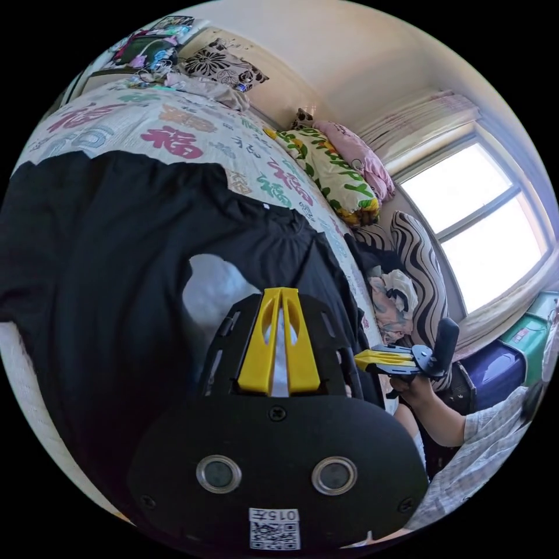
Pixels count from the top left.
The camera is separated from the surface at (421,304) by 60 centimeters.
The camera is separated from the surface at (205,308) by 14 centimeters.
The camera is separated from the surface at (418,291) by 64 centimeters.
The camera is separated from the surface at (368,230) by 102 centimeters.
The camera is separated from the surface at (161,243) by 13 centimeters.
